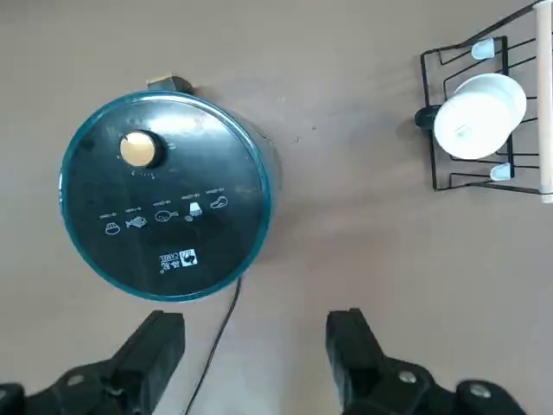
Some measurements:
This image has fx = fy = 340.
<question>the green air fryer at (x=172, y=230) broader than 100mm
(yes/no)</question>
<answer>Yes</answer>
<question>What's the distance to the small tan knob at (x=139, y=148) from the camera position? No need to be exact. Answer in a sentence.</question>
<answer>The camera sees the small tan knob at (x=139, y=148) at a depth of 297mm.</answer>
